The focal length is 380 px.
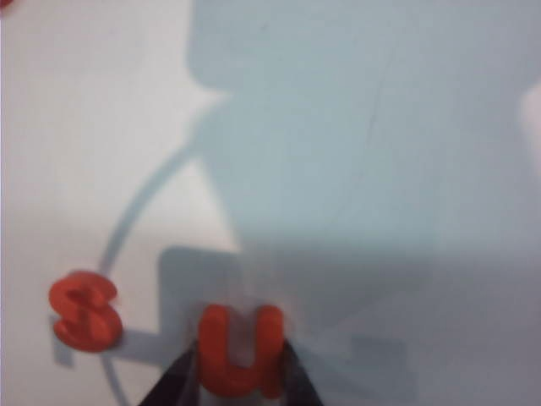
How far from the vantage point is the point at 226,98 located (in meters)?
0.087

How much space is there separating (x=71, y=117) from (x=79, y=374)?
0.079 meters

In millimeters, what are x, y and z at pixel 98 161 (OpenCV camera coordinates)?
(-45, -10, 99)

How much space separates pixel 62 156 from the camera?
10.1 cm

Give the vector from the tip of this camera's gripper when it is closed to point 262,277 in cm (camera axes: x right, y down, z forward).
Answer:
(0.6, -1.8, 0.0)

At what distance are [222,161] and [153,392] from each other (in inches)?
2.00

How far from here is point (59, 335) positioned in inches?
4.42

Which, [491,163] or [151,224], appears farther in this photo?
[151,224]

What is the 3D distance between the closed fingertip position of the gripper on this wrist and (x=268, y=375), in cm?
0.9

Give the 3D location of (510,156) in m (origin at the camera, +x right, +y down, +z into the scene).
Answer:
(0.046, -0.009, 0.076)

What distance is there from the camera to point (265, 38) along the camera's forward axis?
0.081 metres

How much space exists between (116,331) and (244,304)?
0.132 ft

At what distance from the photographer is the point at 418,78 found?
77 mm

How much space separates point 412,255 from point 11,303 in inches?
4.67

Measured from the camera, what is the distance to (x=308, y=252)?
0.300 feet

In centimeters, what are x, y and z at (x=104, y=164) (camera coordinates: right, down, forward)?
(-4.4, -1.0, 9.9)

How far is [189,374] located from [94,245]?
4.6 cm

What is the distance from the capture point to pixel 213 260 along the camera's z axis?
9.8cm

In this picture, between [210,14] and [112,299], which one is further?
[112,299]

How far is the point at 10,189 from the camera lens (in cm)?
10.8

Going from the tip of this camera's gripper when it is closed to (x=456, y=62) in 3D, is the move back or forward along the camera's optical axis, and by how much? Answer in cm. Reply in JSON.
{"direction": "back", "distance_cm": 2.2}

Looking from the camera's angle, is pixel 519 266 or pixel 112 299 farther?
pixel 112 299

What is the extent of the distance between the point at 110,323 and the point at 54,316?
21mm

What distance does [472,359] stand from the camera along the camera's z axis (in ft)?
0.290

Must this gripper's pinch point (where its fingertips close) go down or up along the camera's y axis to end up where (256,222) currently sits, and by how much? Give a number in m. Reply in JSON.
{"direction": "up", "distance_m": 0.032}
